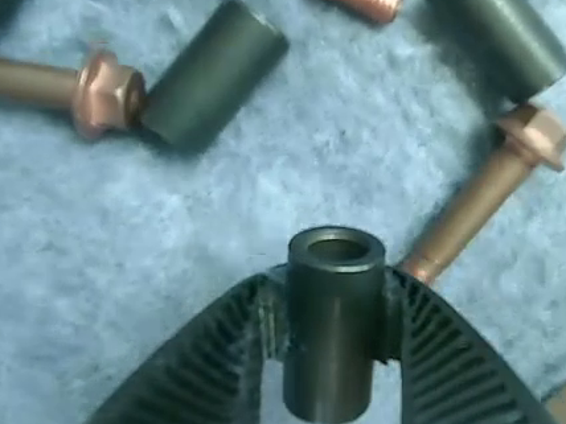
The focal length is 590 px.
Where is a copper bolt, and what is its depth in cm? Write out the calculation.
Position in the image: (537, 140)
Endpoints: (448, 266), (551, 114)
Size in pixels = sqrt((551 - 448)^2 + (266 - 114)^2) = 184 px
Physical size: about 4.4 cm
Distance from the camera = focal length * physical size / size in pixels = 590 * 4.4 / 184 = 14.1 cm
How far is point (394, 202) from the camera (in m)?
0.149
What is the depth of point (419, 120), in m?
0.148
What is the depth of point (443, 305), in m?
0.111
